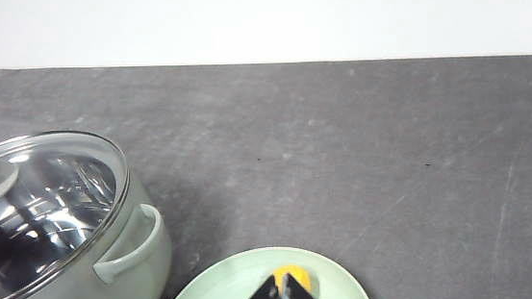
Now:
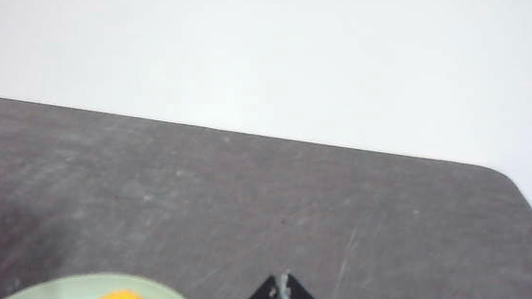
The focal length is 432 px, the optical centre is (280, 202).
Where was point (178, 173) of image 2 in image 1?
[310, 123]
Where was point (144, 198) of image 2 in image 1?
[284, 156]
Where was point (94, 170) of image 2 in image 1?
[233, 132]
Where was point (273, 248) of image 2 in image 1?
[421, 198]
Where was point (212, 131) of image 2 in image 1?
[334, 64]
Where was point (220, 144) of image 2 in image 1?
[346, 79]
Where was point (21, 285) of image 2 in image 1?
[201, 259]
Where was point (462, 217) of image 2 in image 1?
out of view
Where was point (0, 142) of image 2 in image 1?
[148, 116]
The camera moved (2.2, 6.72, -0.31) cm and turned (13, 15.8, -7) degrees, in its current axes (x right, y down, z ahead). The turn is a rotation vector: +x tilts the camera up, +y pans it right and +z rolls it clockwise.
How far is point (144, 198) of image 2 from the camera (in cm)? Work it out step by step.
In image 1: (284, 156)
Lens distortion: small
Corrected for the turn = (284, 156) rotated by (-13, -15.8, 7) degrees = (161, 248)
Shift in y = 248 - 198 = 50 px
Pixels from centre = 248 - 202 = 46 px
Depth = (focal length * move down - pixels from centre * move ahead) / shift = (432 * 6.72 - 46 * (-0.31)) / 50 = (2903.04 - (-14.26)) / 50 = 2917.3 / 50 = 58.3 cm
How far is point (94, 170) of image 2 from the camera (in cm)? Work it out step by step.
In image 1: (233, 132)
Lens distortion: small
Corrected for the turn = (233, 132) rotated by (-13, -15.8, 7) degrees = (110, 217)
Shift in y = 217 - 170 = 47 px
Pixels from centre = 217 - 202 = 15 px
Depth = (focal length * move down - pixels from centre * move ahead) / shift = (432 * 6.72 - 15 * (-0.31)) / 47 = (2903.04 - (-4.65)) / 47 = 2907.69 / 47 = 61.9 cm
